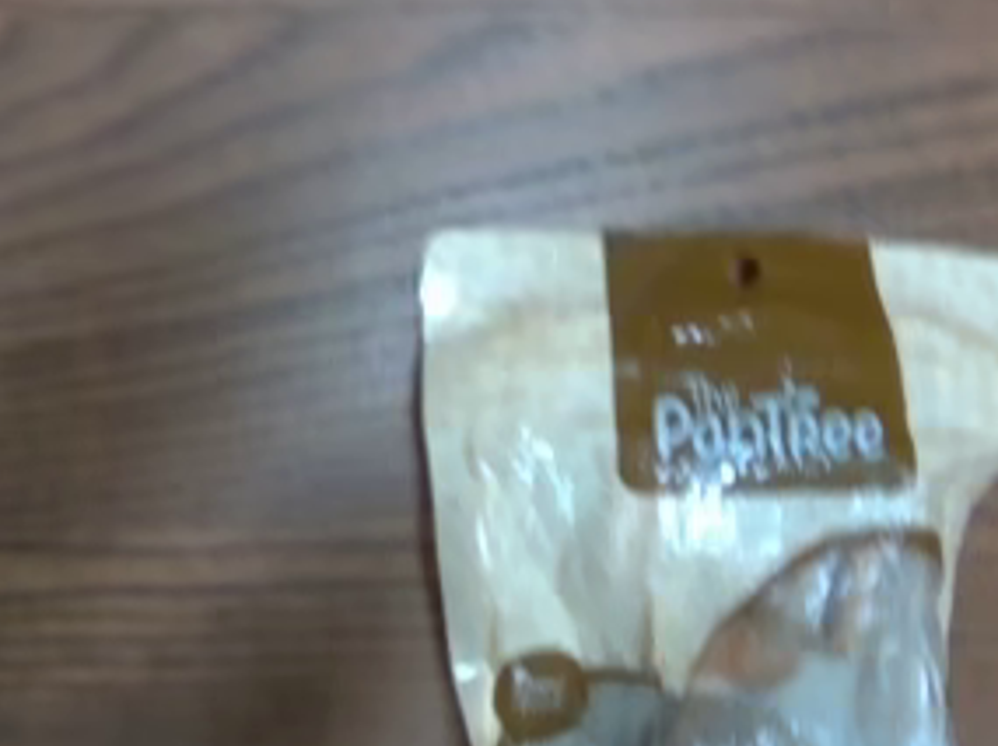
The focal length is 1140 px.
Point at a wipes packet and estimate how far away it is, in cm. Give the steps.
Location: (733, 408)
Edges: (449, 644), (942, 635)
Size in pixels = √((942 − 449)² + (644 − 635)²) = 493 px
Physical size ≈ 11.6 cm
Distance = focal length × physical size / size in pixels = 1140 × 11.6 / 493 = 26.8 cm
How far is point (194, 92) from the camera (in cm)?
26.3
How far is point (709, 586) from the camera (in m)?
0.261
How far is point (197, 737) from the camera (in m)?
0.276
